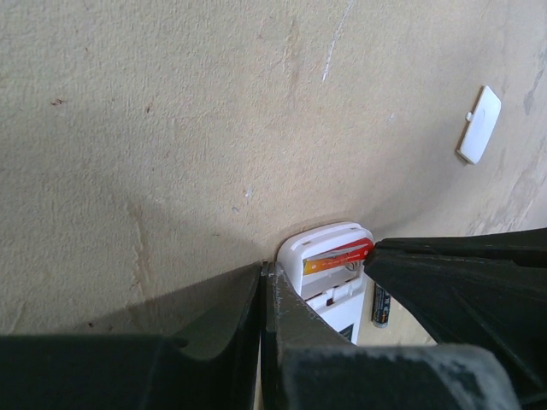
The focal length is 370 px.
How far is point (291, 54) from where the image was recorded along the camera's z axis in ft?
0.419

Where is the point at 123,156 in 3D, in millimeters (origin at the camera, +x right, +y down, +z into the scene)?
(-40, -13, 101)

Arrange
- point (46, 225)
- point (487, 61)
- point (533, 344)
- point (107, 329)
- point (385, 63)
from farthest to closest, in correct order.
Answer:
point (487, 61) → point (385, 63) → point (533, 344) → point (107, 329) → point (46, 225)

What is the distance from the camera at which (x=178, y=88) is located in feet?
0.343

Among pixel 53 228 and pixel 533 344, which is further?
pixel 533 344

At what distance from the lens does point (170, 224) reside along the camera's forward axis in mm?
117

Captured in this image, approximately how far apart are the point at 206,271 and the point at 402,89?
0.424 feet

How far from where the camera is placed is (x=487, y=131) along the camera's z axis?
0.262m

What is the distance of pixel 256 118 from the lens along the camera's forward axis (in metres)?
0.126

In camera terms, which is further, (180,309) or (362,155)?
(362,155)

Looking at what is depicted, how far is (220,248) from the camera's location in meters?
0.133

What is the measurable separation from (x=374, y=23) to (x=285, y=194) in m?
0.081

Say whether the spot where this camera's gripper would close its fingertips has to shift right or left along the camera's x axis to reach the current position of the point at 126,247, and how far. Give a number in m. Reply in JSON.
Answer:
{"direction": "left", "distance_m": 0.041}

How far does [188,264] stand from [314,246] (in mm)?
53

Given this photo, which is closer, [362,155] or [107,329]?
[107,329]

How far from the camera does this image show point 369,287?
225 millimetres

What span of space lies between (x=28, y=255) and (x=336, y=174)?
11.9 centimetres

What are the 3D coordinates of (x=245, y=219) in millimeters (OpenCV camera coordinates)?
(-10, 6, 138)

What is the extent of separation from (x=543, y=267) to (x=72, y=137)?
6.69 inches

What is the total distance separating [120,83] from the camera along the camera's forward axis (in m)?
0.094

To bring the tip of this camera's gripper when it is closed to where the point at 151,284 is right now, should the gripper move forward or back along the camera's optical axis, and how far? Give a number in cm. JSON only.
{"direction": "back", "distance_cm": 2.9}

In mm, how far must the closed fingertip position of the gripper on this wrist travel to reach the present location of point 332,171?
52

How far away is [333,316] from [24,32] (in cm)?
15.2

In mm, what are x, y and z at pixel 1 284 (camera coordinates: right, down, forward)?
(-66, 19, 91)

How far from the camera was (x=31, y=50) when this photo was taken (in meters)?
0.080

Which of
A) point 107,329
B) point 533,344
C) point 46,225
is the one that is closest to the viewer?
point 46,225

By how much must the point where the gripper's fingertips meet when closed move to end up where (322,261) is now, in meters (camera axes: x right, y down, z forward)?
(0.024, -0.001, 0.008)
